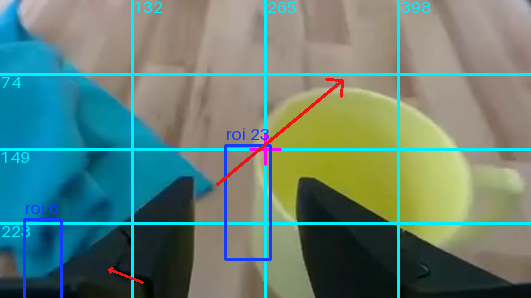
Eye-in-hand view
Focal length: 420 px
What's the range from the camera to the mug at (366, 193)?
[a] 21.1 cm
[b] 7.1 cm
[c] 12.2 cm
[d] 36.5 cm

[a]

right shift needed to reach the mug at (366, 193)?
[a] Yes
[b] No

[a]

